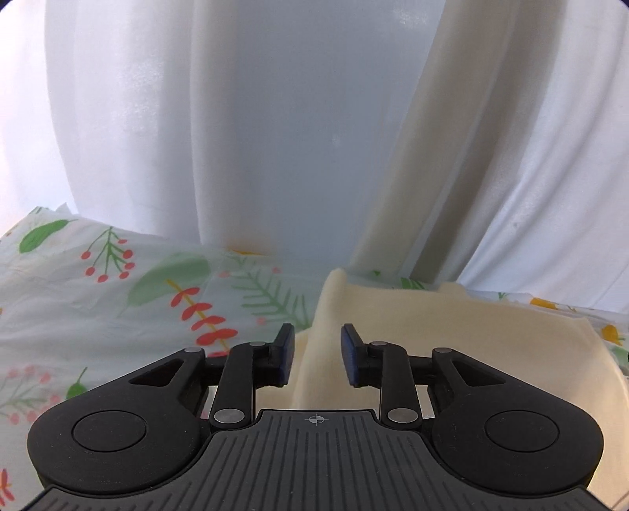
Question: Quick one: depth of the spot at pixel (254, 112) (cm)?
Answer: 21.8 cm

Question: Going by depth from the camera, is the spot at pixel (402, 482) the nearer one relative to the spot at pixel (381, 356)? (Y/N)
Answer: Y

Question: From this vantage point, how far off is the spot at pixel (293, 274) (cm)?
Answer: 28.2 cm

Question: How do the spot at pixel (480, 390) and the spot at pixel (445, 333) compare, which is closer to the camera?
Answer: the spot at pixel (480, 390)

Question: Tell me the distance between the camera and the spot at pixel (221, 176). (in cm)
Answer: 26.3 cm

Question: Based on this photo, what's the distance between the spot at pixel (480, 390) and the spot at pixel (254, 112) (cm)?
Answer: 23.9 cm

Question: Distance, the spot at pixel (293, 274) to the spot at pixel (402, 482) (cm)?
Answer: 24.5 cm

